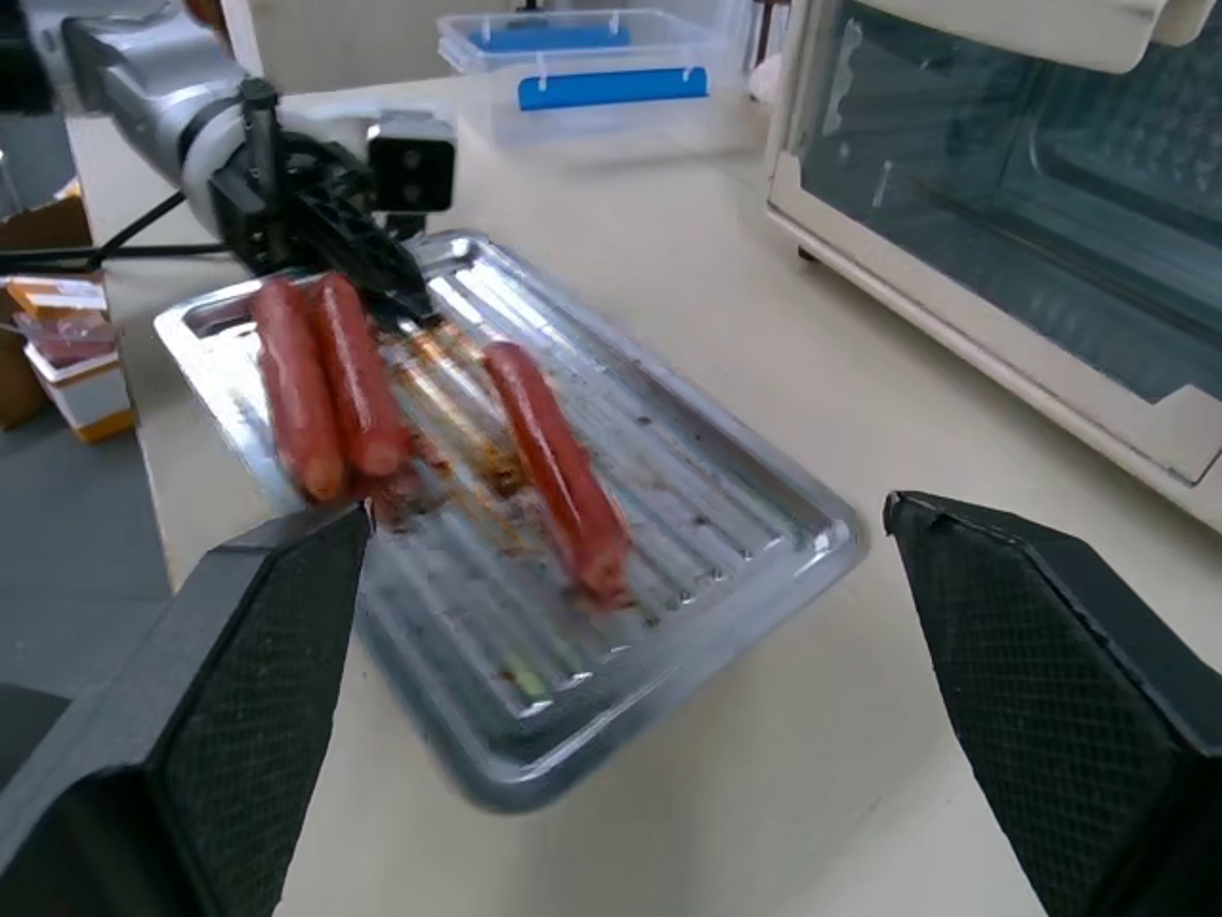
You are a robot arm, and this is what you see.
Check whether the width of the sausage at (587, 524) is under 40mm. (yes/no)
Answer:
yes
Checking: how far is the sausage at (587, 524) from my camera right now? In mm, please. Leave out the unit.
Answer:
232
